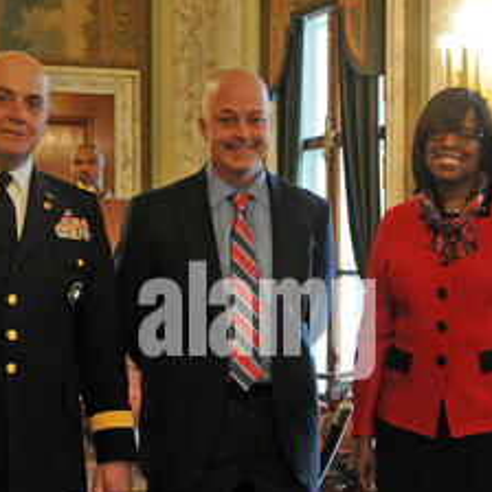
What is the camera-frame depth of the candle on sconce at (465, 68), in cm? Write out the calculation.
Opposite edges: (464, 45), (464, 87)
True size across the line of sight: about 22.1 cm
Size in pixels = 87 - 45 = 42 px
Focal length: about 1100 px
Depth = focal length * true size / size in pixels = 1100 * 22.1 / 42 = 578.8 cm
